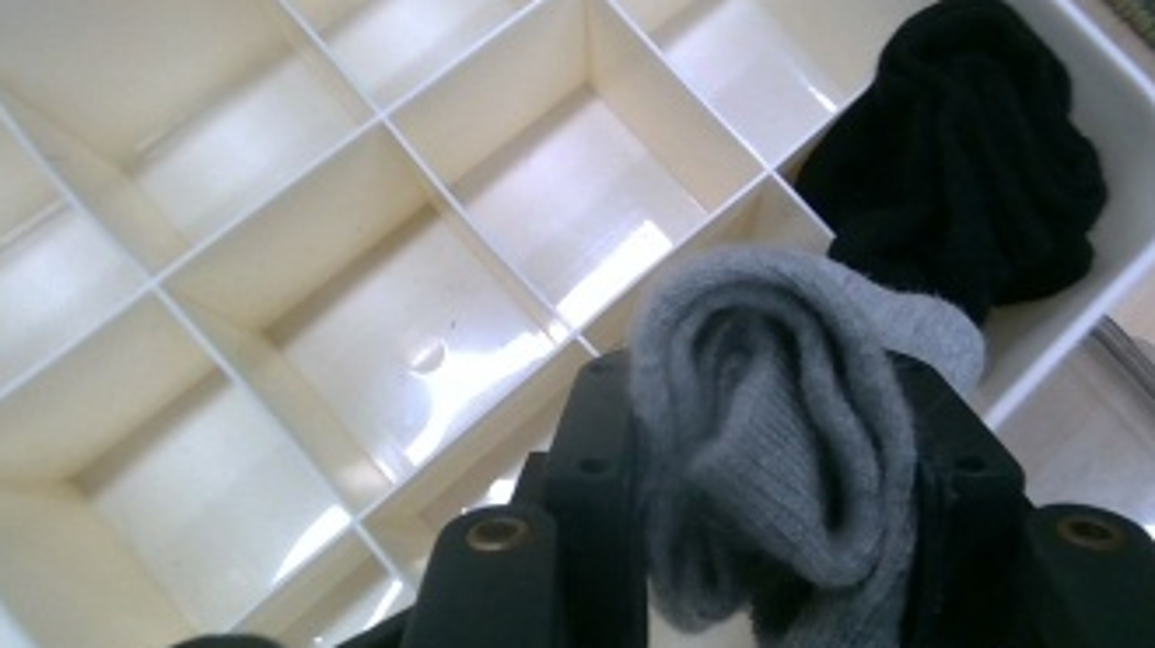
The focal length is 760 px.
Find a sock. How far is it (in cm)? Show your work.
Position in the image: (950, 176)
Endpoints: (866, 93), (1090, 249)
Size in the image = sqrt((1090 - 866)^2 + (249 - 93)^2) = 273 px
Real size ≈ 5.8 cm
Depth = focal length * real size / size in the image = 760 * 5.8 / 273 = 16.1 cm
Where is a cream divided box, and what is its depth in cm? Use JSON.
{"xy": [330, 176], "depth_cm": 16.6}
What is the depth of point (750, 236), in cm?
19.5
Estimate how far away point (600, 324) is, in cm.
16.6
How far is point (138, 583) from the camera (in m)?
0.18
